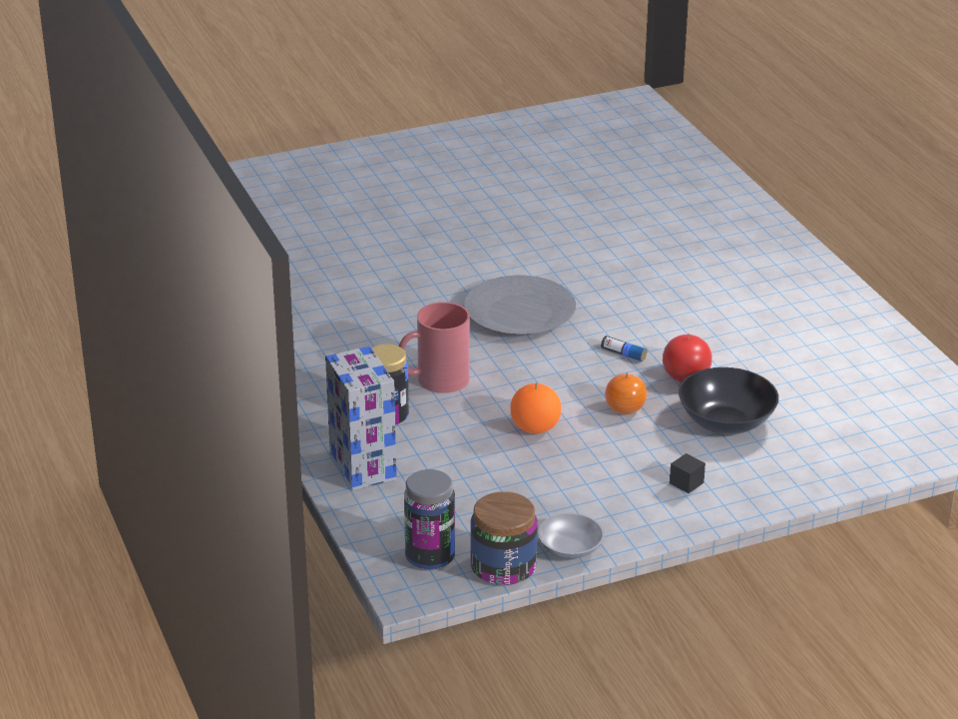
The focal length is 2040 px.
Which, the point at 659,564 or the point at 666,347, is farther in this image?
the point at 666,347

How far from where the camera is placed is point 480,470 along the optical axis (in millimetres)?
2895

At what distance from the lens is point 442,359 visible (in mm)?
3025

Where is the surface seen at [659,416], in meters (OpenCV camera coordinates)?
(0.266, 0.085, 3.007)

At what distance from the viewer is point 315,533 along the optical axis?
382.1 centimetres

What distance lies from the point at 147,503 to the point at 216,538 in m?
0.56

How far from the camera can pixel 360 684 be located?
347.5 cm

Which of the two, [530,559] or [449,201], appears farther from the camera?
[449,201]

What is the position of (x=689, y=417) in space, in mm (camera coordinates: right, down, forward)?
(310, 86, 3005)

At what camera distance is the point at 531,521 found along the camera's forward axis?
2649mm

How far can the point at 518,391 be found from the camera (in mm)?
2954

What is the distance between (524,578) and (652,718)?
2.698ft

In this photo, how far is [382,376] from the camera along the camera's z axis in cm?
279.2

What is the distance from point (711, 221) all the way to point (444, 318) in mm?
642

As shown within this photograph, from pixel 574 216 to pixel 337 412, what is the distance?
0.83 metres

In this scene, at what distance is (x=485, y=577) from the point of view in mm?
2678

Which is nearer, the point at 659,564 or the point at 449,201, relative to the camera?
the point at 659,564

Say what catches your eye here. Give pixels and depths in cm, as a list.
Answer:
- jar [429, 519]: 265.6 cm
- bowl [571, 534]: 276.7 cm
